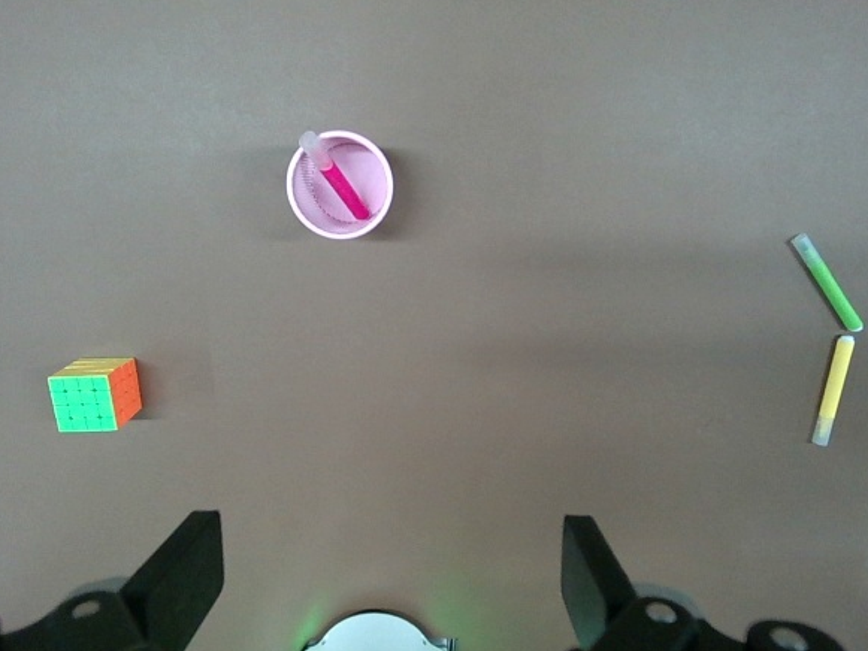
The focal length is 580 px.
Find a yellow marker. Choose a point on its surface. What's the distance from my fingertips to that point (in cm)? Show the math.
Where the fingertips would meet: at (392, 549), depth ~ 16.4 cm
Yellow marker: at (844, 345), depth ~ 64.3 cm
Ahead = object depth - fingertip depth = 64.3 - 16.4 = 47.9 cm
Right of the fingertips ~ 47.7 cm
Down from the fingertips ~ -4.5 cm
Distance = sqrt(ahead**2 + right**2 + down**2) = sqrt(47.9**2 + 47.7**2 + (-4.5)**2) = 67.7 cm
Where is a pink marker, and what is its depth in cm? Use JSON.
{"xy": [310, 141], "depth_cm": 46.5}
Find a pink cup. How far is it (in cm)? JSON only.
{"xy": [329, 223], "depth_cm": 54.6}
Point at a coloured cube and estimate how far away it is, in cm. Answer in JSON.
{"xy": [93, 391], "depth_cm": 56.7}
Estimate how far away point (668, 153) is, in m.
0.59
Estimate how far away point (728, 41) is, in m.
0.56
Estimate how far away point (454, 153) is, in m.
0.58
